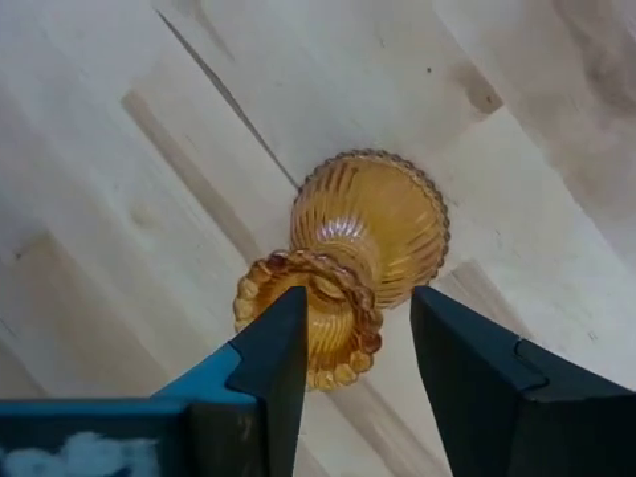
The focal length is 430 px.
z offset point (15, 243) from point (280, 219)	5.3 cm
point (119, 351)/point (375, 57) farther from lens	point (119, 351)
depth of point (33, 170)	23.3 cm
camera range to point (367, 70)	17.0 cm
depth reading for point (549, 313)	17.4 cm
